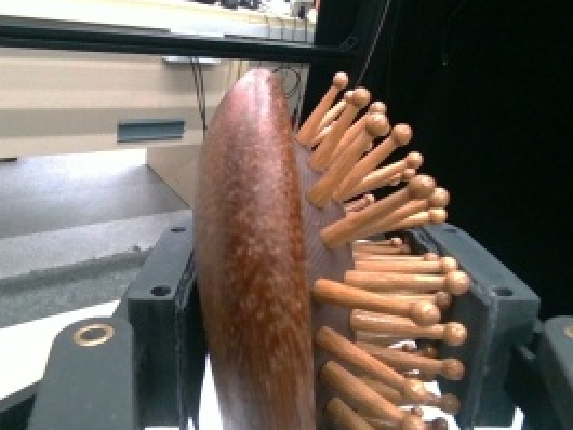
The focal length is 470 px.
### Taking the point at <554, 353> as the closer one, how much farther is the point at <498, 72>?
roughly 114.9 centimeters

